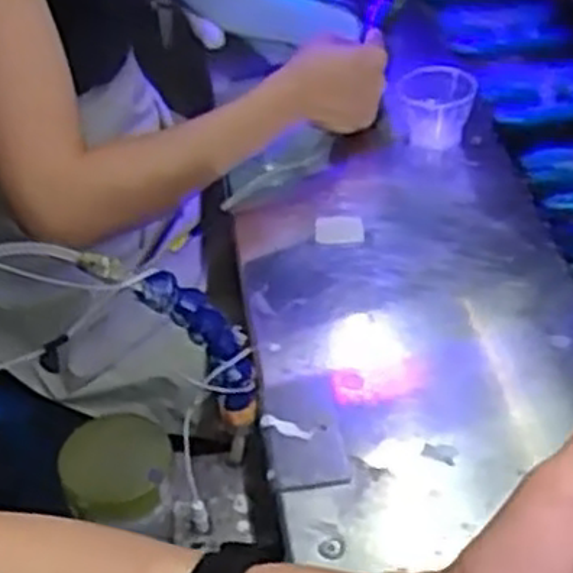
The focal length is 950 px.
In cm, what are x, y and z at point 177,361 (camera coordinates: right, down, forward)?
(-10.2, 6.9, 88.0)

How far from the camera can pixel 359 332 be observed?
2.330 ft

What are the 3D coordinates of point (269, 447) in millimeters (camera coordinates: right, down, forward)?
(-11, 105, 614)

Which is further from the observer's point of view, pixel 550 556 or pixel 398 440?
pixel 398 440

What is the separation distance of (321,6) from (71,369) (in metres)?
0.434

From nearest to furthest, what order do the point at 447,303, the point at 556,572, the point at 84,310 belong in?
the point at 556,572, the point at 447,303, the point at 84,310

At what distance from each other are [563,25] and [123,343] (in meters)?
0.592

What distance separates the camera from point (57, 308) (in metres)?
0.893

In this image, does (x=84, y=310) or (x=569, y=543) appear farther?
(x=84, y=310)

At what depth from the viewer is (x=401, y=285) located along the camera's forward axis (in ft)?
2.422

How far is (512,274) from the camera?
0.741 meters

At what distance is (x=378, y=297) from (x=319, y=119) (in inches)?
6.99

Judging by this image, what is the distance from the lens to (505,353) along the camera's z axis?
67.9 centimetres

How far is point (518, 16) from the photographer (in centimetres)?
111.5

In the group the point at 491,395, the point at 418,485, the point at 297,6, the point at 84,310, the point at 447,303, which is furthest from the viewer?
the point at 297,6

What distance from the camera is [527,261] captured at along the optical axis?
75.0 cm

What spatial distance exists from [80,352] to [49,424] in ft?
0.474

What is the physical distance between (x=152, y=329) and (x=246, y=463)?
0.241m

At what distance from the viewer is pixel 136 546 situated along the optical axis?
0.383 meters

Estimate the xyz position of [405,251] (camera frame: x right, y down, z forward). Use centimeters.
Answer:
(9.3, -2.7, 76.7)

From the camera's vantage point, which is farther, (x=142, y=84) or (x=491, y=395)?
(x=142, y=84)

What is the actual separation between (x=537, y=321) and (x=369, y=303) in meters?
0.121

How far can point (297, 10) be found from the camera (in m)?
0.978
